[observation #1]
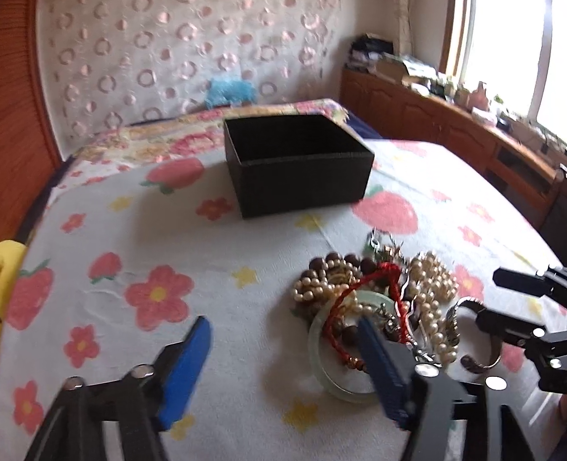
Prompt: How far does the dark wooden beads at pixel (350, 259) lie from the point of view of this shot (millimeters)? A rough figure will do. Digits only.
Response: 190

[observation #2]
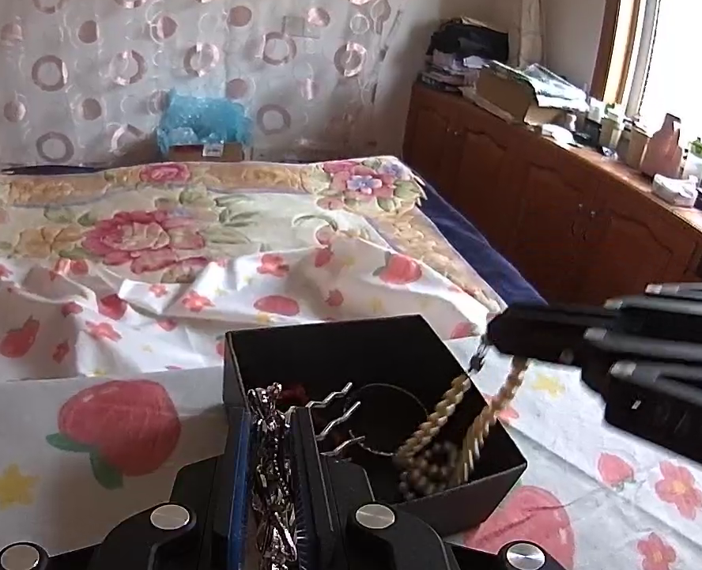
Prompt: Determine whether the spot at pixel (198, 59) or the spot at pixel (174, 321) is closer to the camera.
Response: spot at pixel (174, 321)

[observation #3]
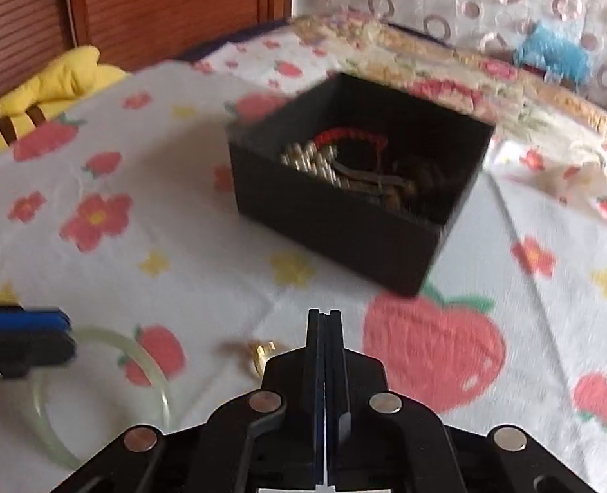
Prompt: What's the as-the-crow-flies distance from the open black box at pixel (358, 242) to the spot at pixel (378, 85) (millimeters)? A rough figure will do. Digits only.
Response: 136

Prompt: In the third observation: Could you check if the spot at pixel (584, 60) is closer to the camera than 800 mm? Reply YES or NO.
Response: NO

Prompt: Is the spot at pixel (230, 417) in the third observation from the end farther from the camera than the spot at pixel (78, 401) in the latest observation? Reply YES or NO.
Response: NO

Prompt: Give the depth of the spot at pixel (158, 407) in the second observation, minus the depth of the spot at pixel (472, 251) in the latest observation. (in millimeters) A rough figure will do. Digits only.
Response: 39

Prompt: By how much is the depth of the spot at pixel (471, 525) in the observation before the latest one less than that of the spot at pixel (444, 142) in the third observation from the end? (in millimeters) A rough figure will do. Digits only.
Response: 986

